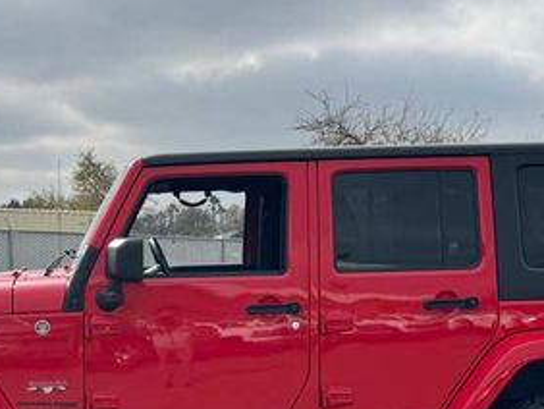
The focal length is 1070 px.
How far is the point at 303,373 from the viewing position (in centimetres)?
469

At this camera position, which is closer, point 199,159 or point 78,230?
point 199,159

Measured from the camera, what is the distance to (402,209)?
4.90 meters

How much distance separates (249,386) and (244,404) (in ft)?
0.27

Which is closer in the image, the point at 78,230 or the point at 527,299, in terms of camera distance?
the point at 527,299

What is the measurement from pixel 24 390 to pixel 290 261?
4.28 ft

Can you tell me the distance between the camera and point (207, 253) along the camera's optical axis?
520 cm

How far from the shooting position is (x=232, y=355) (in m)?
4.64

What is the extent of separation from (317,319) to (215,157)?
34.6 inches

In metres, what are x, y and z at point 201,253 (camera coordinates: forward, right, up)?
(5.17, -0.34, -0.24)

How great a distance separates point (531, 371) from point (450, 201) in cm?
87

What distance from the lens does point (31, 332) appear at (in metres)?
4.58

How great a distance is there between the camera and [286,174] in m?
4.88

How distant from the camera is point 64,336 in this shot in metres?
4.59

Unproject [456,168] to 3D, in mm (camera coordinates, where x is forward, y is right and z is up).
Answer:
(4953, 837, 158)

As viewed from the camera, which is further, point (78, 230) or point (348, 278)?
point (78, 230)

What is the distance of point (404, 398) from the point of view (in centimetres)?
475

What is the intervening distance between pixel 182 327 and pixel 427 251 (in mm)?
1162

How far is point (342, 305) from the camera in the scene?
471cm

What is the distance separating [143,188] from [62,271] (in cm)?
59

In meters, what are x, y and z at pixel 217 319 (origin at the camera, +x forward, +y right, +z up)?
(4.63, -0.24, -0.50)
